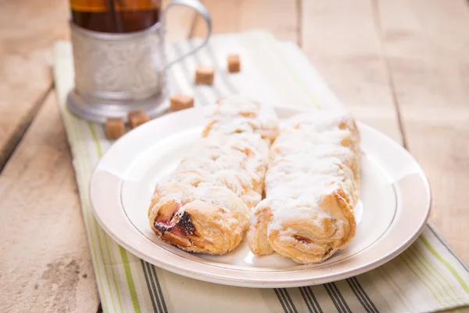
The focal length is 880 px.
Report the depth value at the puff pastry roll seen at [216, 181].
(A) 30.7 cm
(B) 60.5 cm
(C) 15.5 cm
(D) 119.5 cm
B
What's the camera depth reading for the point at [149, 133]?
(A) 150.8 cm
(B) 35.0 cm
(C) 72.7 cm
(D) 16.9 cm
C
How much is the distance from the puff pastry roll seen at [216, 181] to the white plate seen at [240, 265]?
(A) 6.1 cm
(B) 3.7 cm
A
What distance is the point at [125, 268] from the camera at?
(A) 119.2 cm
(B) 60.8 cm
B
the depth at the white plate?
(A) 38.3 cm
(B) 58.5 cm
B
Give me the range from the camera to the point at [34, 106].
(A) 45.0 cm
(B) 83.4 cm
B
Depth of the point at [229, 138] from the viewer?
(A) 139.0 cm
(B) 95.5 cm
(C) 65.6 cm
C
